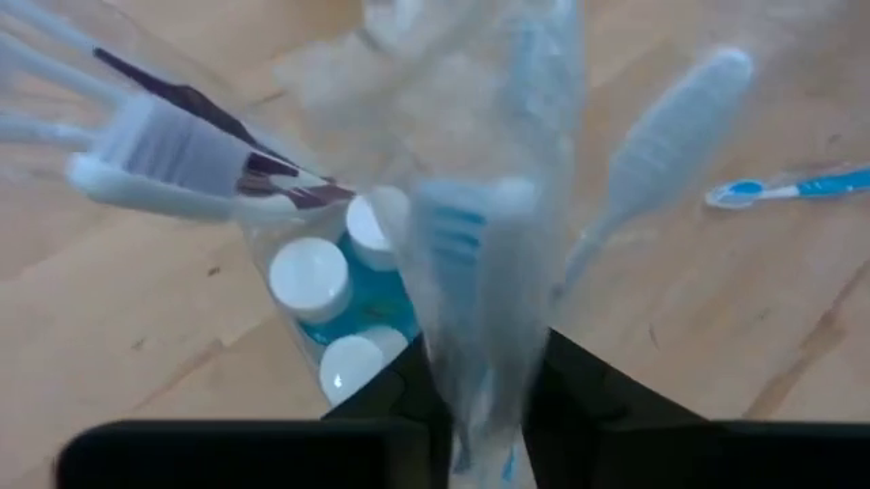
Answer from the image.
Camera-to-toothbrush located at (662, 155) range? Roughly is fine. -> ~11 in
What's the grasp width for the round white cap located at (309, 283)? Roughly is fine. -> ~1 in
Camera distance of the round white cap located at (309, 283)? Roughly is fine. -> ~5 in
